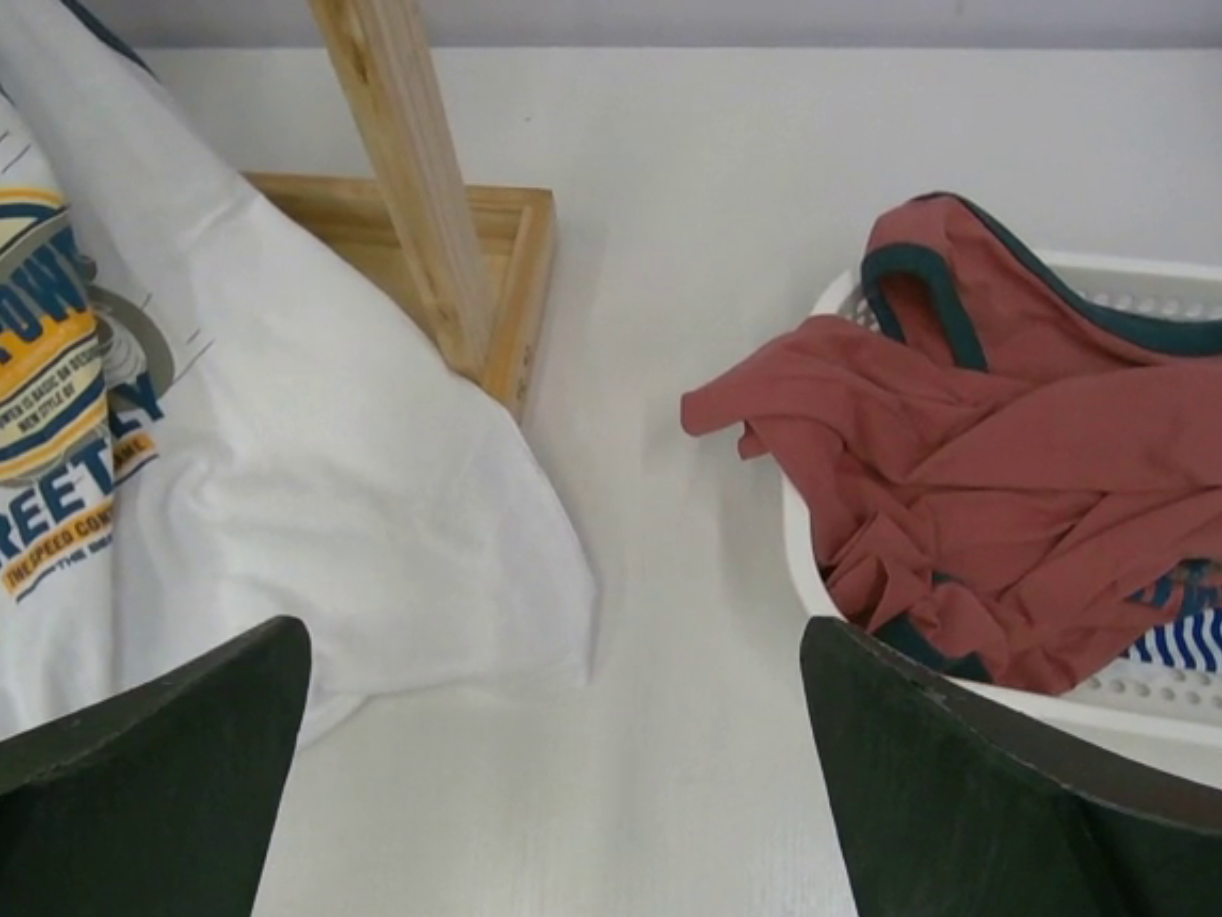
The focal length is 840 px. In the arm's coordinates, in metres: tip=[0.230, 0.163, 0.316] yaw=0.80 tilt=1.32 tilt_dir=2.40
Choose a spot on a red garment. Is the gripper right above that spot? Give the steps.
Red garment: at (1007, 470)
Where the gripper would land: (617, 815)
Offset right in the image ≈ 0.202 m
Offset up in the image ≈ 0.158 m
Image right, in the arm's axes = (cos(yaw), sin(yaw)) = (cos(0.80), sin(0.80)) = (0.697, 0.717)
Image up, in the arm's axes = (-sin(yaw), cos(yaw)) = (-0.717, 0.697)
Move = offset right × image right + offset up × image up = 0.202 × (0.697, 0.717) + 0.158 × (-0.717, 0.697) = (0.028, 0.255) m
Goal = tip + move = (0.230, 0.163) + (0.028, 0.255) = (0.258, 0.418) m
Distance to move = √(0.028² + 0.255²) = 0.257 m
Lined up (within 0.02 m)? 0.257 ≥ 0.02, so no
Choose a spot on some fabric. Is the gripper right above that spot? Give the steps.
Fabric: at (282, 457)
Where the gripper would land: (617, 815)
Offset right in the image ≈ -0.176 m
Offset up in the image ≈ 0.177 m
Image right, in the arm's axes = (cos(yaw), sin(yaw)) = (cos(0.80), sin(0.80)) = (0.697, 0.717)
Image up, in the arm's axes = (-sin(yaw), cos(yaw)) = (-0.717, 0.697)
Move = offset right × image right + offset up × image up = -0.176 × (0.697, 0.717) + 0.177 × (-0.717, 0.697) = (-0.250, -0.003) m
Goal = tip + move = (0.230, 0.163) + (-0.250, -0.003) = (-0.020, 0.160) m
Distance to move = √((-0.250)² + (-0.003)²) = 0.250 m
Lined up (within 0.02 m)? 0.250 ≥ 0.02, so no
